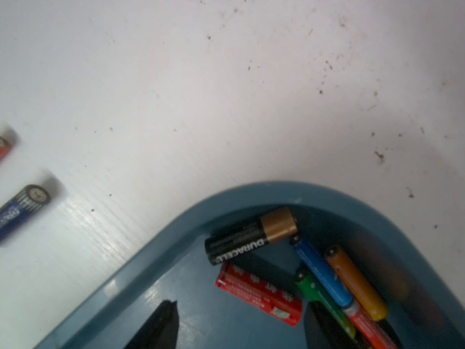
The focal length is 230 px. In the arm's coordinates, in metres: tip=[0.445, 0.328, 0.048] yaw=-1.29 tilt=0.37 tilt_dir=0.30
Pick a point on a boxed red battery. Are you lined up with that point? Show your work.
Boxed red battery: pixel (258, 295)
Going straight down, the gripper lands at: (236, 282)
Gap right in the picture ≈ 0.012 m
Gap up in the picture ≈ -0.006 m
Picture right, in the arm's axes = (cos(yaw), sin(yaw)) = (cos(-1.29), sin(-1.29)) = (0.277, -0.961)
Picture up, in the arm's axes = (-sin(yaw), cos(yaw)) = (0.961, 0.277)
Move = gap right × picture right + gap up × picture up = 0.012 × (0.277, -0.961) + (-0.006) × (0.961, 0.277) = (-0.002, -0.013) m
Goal = tip + move = (0.445, 0.328) + (-0.002, -0.013) = (0.443, 0.315) m
Length of the move = √((-0.002)² + (-0.013)²) = 0.013 m
Lined up (within 0.02 m)? 0.013 < 0.02, so yes
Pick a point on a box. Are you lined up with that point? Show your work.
Box: pixel (134, 263)
Going straight down, the gripper lands at: (236, 282)
Gap right in the picture ≈ -0.029 m
Gap up in the picture ≈ 0.032 m
Picture right, in the arm's axes = (cos(yaw), sin(yaw)) = (cos(-1.29), sin(-1.29)) = (0.277, -0.961)
Picture up, in the arm's axes = (-sin(yaw), cos(yaw)) = (0.961, 0.277)
Move = gap right × picture right + gap up × picture up = -0.029 × (0.277, -0.961) + 0.032 × (0.961, 0.277) = (0.023, 0.037) m
Goal = tip + move = (0.445, 0.328) + (0.023, 0.037) = (0.468, 0.365) m
Length of the move = √(0.023² + 0.037²) = 0.044 m
Lined up (within 0.02 m)? 0.044 ≥ 0.02, so no
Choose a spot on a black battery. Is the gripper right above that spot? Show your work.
Black battery: pixel (250, 236)
Going straight down, the gripper lands at: (236, 282)
Gap right in the picture ≈ 0.008 m
Gap up in the picture ≈ 0.023 m
Picture right, in the arm's axes = (cos(yaw), sin(yaw)) = (cos(-1.29), sin(-1.29)) = (0.277, -0.961)
Picture up, in the arm's axes = (-sin(yaw), cos(yaw)) = (0.961, 0.277)
Move = gap right × picture right + gap up × picture up = 0.008 × (0.277, -0.961) + 0.023 × (0.961, 0.277) = (0.024, -0.001) m
Goal = tip + move = (0.445, 0.328) + (0.024, -0.001) = (0.469, 0.327) m
Length of the move = √(0.024² + (-0.001)²) = 0.024 m
Lined up (within 0.02 m)? 0.024 ≥ 0.02, so no
